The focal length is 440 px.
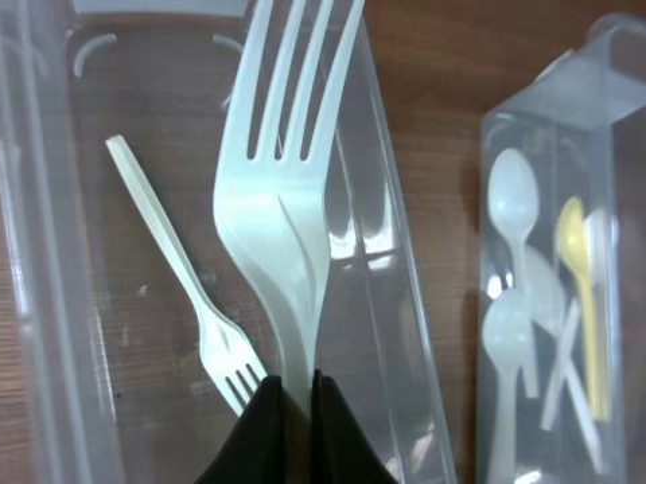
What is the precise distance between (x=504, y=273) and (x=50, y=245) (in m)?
0.277

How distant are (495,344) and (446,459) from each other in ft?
0.261

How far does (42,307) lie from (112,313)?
3.2cm

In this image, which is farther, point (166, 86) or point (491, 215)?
point (491, 215)

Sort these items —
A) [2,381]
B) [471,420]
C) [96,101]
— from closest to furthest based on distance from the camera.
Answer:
[2,381] < [96,101] < [471,420]

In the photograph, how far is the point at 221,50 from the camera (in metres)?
0.255

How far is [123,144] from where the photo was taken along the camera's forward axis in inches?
8.86

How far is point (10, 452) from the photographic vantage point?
0.192 m

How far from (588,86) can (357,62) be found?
0.136 m

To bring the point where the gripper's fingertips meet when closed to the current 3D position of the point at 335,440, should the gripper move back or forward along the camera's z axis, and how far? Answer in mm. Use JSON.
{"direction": "back", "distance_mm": 30}

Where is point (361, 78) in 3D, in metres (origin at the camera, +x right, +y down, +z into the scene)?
(0.025, -0.108, 0.290)

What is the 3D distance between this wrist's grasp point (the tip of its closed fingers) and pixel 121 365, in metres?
0.155

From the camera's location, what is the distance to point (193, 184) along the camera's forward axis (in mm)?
239

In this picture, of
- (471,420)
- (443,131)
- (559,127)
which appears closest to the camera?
(471,420)

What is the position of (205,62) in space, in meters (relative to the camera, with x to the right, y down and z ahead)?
(-0.069, -0.104, 0.250)

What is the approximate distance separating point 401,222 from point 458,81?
0.394ft

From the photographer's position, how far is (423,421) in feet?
0.888

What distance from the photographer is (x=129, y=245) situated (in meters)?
0.223

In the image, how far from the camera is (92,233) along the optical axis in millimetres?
217

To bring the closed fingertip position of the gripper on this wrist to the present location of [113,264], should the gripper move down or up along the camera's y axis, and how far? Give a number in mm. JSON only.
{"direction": "up", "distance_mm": 23}

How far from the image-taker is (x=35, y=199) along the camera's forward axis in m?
0.210

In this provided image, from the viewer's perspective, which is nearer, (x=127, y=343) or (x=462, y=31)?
(x=127, y=343)

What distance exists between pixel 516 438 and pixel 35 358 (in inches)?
11.45

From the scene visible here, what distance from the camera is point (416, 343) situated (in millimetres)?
275

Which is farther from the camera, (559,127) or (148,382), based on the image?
(559,127)

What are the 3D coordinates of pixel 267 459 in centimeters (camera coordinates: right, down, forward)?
(-0.8, 3.1, 6.1)

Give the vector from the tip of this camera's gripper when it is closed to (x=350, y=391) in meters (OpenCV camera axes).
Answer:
(0.021, 0.053, 0.158)
